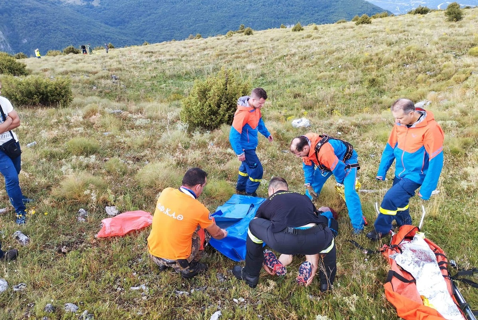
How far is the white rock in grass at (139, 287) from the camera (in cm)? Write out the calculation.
Opposite edges: (130, 288), (147, 288)
Real span: about 18.6 cm
Span in pixels = 147 - 130 = 17 px
Focal length: about 260 px
Distance from the camera = focal length * real span / span in pixels = 260 * 18.6 / 17 = 284.5 cm
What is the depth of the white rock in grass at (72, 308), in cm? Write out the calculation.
Opposite edges: (64, 306), (78, 308)
Real span: about 14.1 cm
Span in pixels = sqrt((78 - 64)^2 + (308 - 306)^2) = 14 px
Distance from the camera = focal length * real span / span in pixels = 260 * 14.1 / 14 = 261.9 cm
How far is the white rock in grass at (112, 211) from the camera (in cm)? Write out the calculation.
Opposite edges: (105, 211), (119, 211)
Real span: about 21.6 cm
Span in pixels = 119 - 105 = 14 px
Distance from the camera = focal length * real span / span in pixels = 260 * 21.6 / 14 = 401.1 cm
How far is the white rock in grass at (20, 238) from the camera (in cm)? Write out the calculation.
Opposite edges: (14, 232), (28, 243)
Real span: about 23.4 cm
Span in pixels = sqrt((28 - 14)^2 + (243 - 232)^2) = 18 px
Distance from the camera = focal length * real span / span in pixels = 260 * 23.4 / 18 = 338.0 cm
